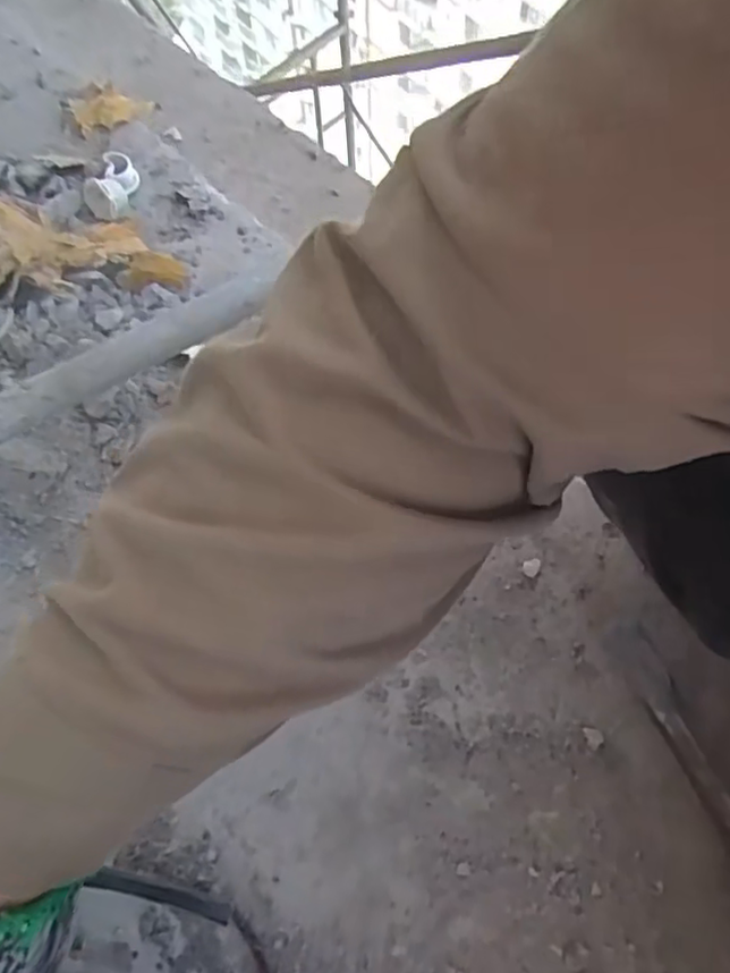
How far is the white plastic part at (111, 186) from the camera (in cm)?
52.8
